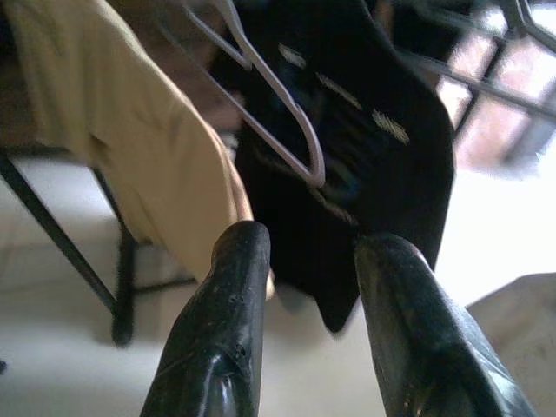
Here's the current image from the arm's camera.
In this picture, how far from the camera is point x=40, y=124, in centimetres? 52.7 centimetres
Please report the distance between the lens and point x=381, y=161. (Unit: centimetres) 47.5 centimetres
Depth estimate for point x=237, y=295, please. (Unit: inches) 2.6 inches
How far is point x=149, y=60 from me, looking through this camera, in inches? 13.0 inches
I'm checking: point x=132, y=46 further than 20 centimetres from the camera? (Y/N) Y
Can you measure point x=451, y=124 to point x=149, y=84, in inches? 12.7 inches
